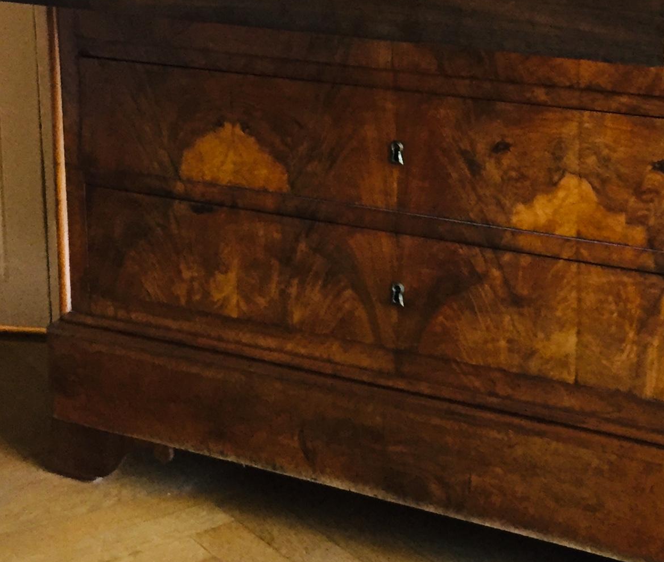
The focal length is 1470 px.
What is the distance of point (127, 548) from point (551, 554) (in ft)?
2.03

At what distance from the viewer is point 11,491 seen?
2394 millimetres

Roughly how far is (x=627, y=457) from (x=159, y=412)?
30.2 inches

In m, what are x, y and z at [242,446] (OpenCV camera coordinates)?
(-0.13, 0.25, 2.23)

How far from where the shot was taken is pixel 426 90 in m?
1.93

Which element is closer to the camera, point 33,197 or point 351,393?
point 351,393

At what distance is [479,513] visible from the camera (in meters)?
2.02

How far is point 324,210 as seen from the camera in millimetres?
2069

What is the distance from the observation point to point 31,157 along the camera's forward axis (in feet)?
9.64

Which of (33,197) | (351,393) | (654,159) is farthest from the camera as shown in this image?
(33,197)

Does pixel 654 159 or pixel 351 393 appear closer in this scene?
pixel 654 159

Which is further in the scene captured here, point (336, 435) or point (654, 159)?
point (336, 435)

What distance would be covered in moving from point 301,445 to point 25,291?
41.2 inches

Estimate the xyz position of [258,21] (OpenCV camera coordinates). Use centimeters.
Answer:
(-8, -28, 159)

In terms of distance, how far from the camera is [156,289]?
89.9 inches

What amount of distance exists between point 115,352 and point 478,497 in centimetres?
64

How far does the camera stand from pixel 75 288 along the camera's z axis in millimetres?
2373

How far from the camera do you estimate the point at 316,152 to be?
6.73ft

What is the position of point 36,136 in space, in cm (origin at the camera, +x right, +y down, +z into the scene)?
(-58, -28, 292)

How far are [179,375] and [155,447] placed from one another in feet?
0.47

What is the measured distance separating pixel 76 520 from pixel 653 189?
1.04 metres

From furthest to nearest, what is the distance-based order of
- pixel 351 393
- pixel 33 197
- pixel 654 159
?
pixel 33 197
pixel 351 393
pixel 654 159

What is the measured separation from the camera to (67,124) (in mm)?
2286
